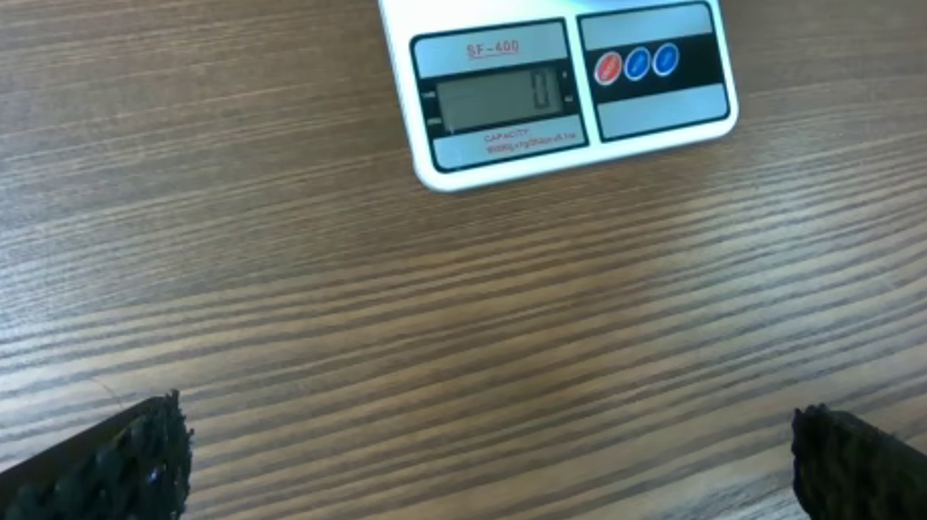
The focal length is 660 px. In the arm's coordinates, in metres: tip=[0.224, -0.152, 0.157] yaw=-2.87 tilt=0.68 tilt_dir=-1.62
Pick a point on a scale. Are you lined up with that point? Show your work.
Scale: at (571, 73)
Going straight down, the gripper lands at: (397, 371)
Gap right in the picture ≈ 0.066 m
Gap up in the picture ≈ 0.123 m
Picture right, in the arm's axes = (cos(yaw), sin(yaw)) = (cos(-2.87), sin(-2.87)) = (-0.963, -0.268)
Picture up, in the arm's axes = (-sin(yaw), cos(yaw)) = (0.268, -0.963)
Move = gap right × picture right + gap up × picture up = 0.066 × (-0.963, -0.268) + 0.123 × (0.268, -0.963) = (-0.031, -0.136) m
New position = tip + move = (0.224, -0.152) + (-0.031, -0.136) = (0.193, -0.288) m
Length of the move = √((-0.031)² + (-0.136)²) = 0.139 m
Lined up (within 0.02 m)? 0.139 ≥ 0.02, so no
